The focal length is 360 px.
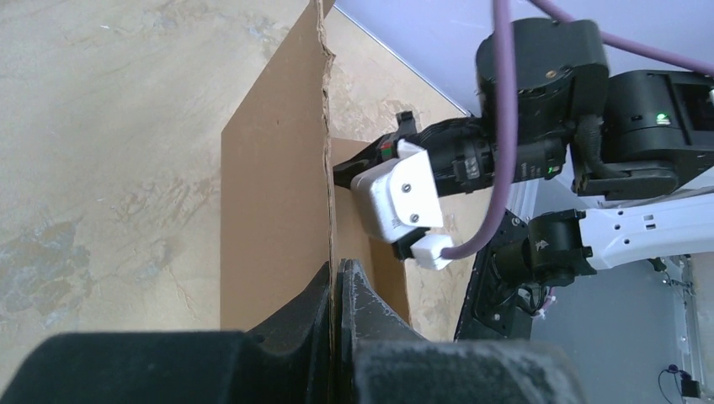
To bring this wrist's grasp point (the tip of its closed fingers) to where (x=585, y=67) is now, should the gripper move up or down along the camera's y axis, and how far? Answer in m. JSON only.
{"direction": "up", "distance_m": 0.099}

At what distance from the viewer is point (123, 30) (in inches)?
16.18

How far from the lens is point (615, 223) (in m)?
0.40

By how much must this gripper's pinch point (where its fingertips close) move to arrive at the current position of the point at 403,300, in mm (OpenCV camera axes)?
(56, 86, 273)

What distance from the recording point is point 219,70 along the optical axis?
452mm

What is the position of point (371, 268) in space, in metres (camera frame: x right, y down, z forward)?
(0.011, 0.078, 0.444)

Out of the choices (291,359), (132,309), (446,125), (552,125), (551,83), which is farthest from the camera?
(132,309)

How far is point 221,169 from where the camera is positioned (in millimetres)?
391

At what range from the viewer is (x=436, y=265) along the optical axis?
0.671ft

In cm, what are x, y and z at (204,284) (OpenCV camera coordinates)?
(-16.0, 7.9, 36.2)

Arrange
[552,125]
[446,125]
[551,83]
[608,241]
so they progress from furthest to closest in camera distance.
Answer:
[608,241], [446,125], [552,125], [551,83]

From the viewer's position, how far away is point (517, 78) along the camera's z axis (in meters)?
0.20

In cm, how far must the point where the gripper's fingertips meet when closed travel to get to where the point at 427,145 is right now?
15.6

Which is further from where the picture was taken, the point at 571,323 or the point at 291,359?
the point at 571,323

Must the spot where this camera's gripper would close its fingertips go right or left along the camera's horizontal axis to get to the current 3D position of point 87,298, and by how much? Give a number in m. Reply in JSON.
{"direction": "left", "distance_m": 0.234}

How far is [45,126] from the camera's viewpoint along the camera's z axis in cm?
34.3

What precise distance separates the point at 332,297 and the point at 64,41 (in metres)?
0.46

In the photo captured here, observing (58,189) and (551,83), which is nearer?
(551,83)

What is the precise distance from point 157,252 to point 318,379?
0.35 meters

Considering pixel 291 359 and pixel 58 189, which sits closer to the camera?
pixel 291 359

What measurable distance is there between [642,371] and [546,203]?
1.107 feet

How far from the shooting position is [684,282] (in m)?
0.80

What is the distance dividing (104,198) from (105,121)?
0.278 feet

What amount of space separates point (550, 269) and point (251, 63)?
47.0cm

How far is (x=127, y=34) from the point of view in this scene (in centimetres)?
41.2

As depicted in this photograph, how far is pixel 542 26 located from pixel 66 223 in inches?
16.14

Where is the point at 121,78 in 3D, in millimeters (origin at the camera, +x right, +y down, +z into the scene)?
(-264, -138, 392)
